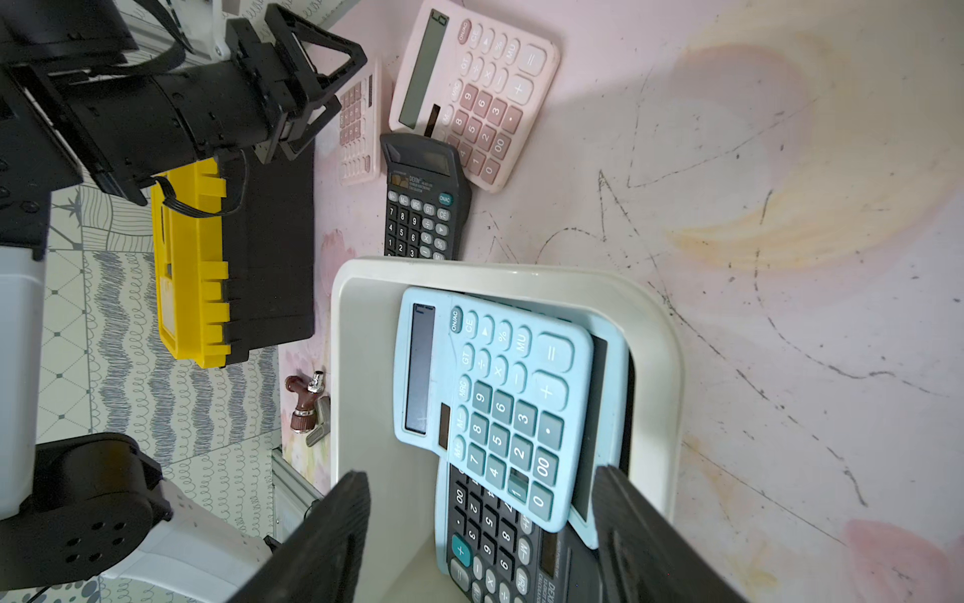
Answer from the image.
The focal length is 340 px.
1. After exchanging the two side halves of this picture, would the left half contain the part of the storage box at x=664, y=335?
yes
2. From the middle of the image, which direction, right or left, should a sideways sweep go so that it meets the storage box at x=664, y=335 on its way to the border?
right
